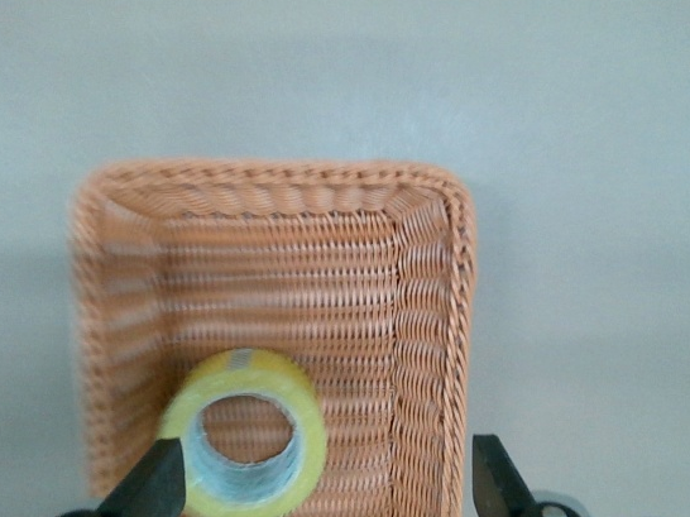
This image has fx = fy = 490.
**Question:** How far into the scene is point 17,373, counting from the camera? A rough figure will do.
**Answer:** About 33cm.

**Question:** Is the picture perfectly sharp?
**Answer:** No, it looks somewhat soft and blurry, especially toward the left side.

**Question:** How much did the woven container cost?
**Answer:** I can't tell its price from the photo.

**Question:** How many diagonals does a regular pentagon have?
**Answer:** A regular pentagon has five diagonals.

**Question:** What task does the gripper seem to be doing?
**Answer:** It seems to be picking up a roll of tape from a basket or placing it there.

